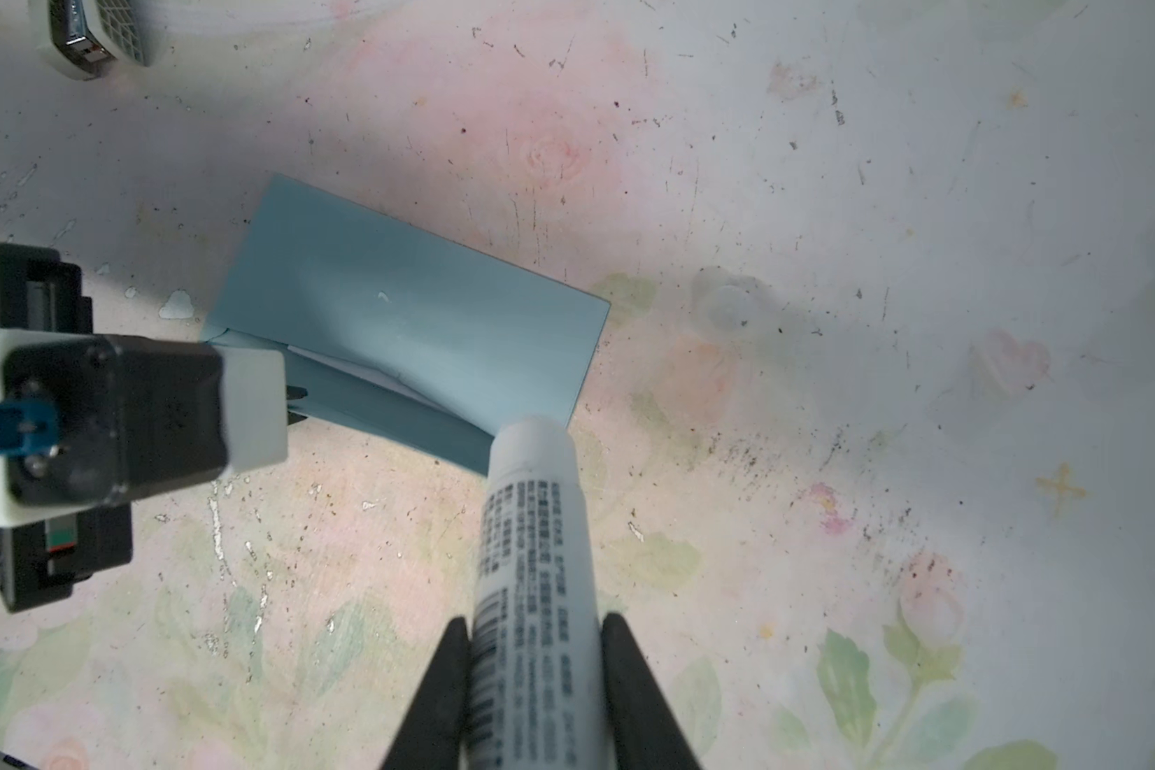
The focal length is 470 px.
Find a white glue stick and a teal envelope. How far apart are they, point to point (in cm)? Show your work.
White glue stick: at (535, 678), depth ≈ 6.9 cm
Teal envelope: at (432, 343), depth ≈ 27.2 cm
Difference in the image plane ≈ 8.0 cm
Depth difference = 27.2 − 6.9 = 20.3 cm
Distance = √(difference in the image plane² + depth difference²) = √(8.0² + 20.3²) = 21.8 cm
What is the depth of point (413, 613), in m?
0.259
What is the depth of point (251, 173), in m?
0.294
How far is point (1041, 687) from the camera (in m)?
0.243
